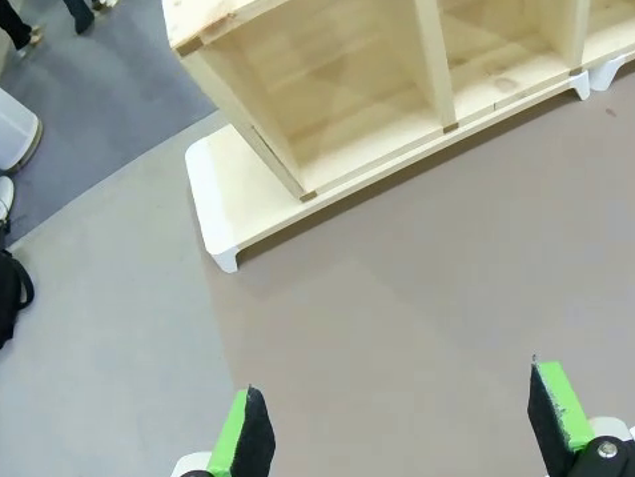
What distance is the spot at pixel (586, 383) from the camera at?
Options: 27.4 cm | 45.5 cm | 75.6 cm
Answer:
45.5 cm
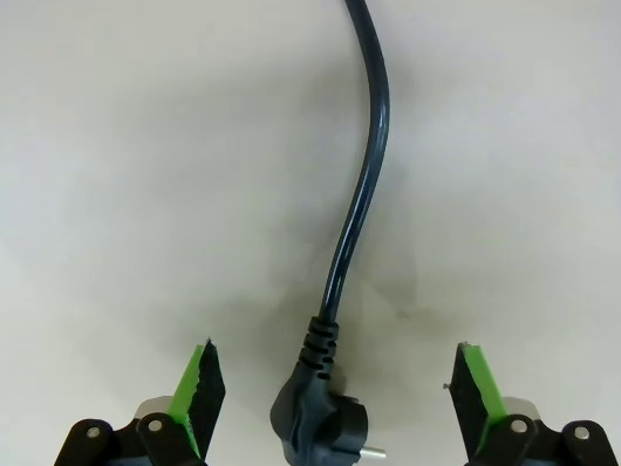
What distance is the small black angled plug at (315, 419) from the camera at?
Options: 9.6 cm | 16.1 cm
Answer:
16.1 cm
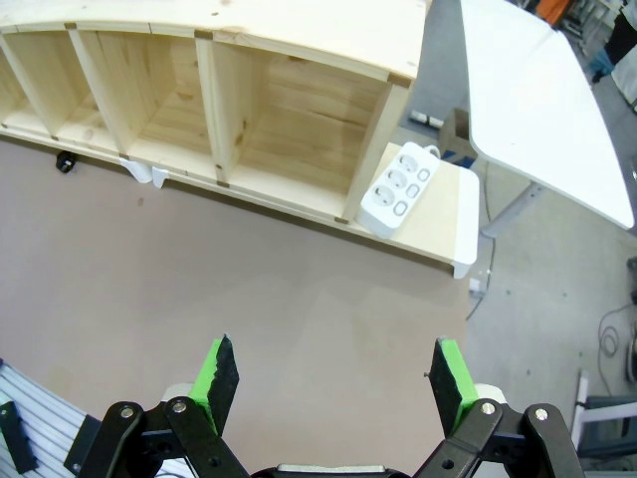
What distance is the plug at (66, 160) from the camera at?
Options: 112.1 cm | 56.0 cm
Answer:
56.0 cm
